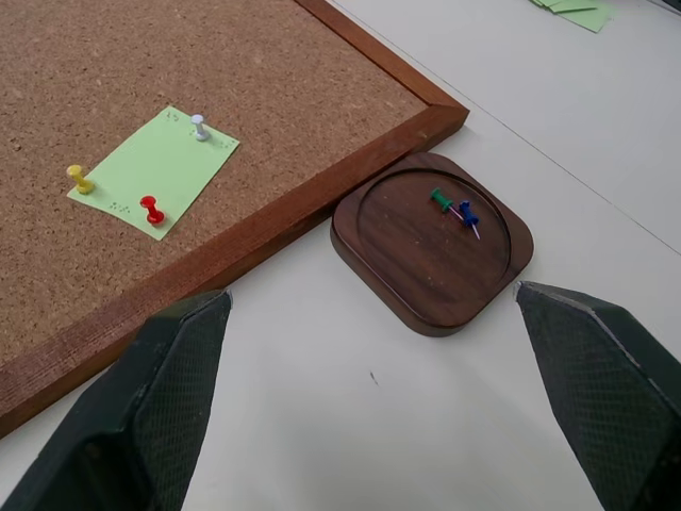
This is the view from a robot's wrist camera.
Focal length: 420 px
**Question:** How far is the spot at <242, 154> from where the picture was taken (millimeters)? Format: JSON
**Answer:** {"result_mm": 226}

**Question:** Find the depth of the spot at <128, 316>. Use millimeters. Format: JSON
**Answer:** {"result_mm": 174}

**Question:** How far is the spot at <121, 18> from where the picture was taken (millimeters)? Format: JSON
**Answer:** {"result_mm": 269}

